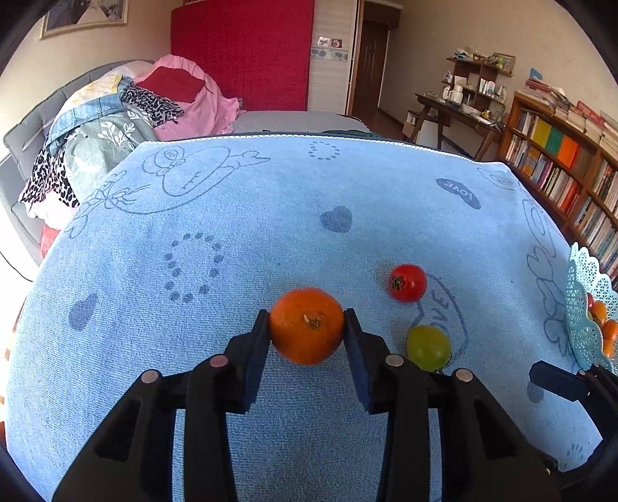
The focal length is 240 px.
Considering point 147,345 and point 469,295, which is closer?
point 147,345

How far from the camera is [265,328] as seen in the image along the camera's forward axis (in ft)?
0.35

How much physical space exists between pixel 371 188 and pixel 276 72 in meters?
2.84

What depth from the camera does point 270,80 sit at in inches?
87.83

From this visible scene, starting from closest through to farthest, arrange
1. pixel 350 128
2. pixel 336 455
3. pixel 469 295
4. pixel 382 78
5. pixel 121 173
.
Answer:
pixel 336 455
pixel 469 295
pixel 121 173
pixel 350 128
pixel 382 78

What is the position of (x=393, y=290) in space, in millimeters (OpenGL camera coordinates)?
(60, -25, -157)

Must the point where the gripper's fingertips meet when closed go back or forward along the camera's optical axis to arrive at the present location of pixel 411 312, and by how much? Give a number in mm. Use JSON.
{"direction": "forward", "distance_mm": 27}

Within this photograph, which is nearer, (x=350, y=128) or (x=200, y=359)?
(x=200, y=359)

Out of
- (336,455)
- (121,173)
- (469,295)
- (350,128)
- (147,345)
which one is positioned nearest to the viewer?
(336,455)

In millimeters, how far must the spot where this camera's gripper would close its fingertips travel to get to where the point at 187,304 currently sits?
81

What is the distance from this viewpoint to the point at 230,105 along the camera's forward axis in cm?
159.7

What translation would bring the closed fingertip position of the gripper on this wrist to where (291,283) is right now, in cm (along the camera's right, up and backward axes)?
(-1.1, 1.5, -3.4)

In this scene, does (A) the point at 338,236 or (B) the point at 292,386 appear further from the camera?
(A) the point at 338,236

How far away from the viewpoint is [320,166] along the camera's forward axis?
0.28m

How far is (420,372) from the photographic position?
70mm

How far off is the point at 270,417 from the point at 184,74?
194.8 cm

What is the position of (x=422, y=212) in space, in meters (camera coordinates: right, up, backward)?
(0.129, 0.048, -0.241)

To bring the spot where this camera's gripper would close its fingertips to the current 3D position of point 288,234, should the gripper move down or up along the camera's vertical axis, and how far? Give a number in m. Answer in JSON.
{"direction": "up", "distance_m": 0.052}

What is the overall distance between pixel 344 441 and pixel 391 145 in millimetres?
441

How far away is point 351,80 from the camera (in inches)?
100.76

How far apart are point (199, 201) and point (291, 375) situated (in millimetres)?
182

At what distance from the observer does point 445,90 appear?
1587 millimetres

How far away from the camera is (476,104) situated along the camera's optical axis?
143.3 cm

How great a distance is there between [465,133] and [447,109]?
559 mm

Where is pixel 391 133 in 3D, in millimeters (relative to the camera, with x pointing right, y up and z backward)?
(1273, 1824, -3058)

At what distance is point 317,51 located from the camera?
7.378 feet

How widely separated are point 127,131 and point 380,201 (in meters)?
0.89
